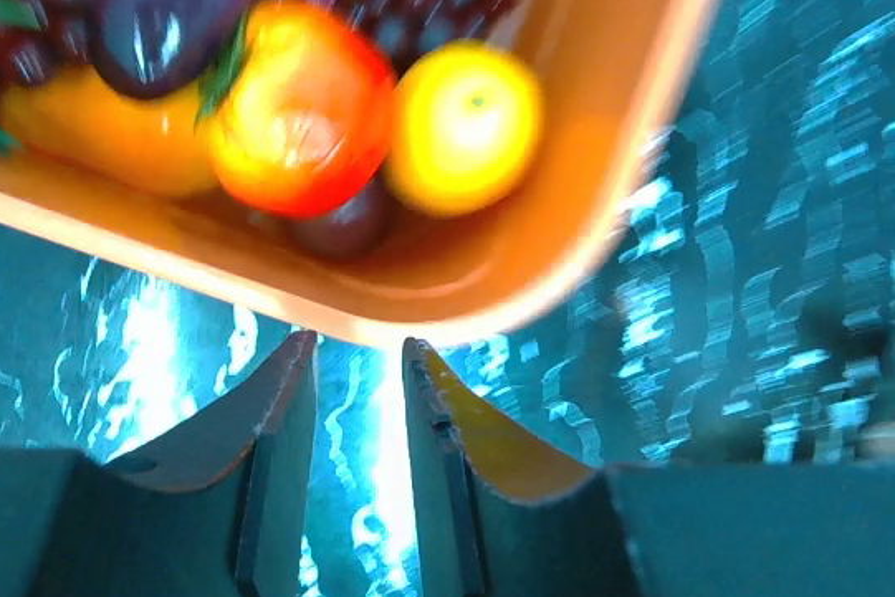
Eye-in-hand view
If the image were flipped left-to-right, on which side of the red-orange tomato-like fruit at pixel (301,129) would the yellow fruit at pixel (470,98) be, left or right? left
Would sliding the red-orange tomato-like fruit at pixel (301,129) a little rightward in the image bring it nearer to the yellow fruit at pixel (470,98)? yes
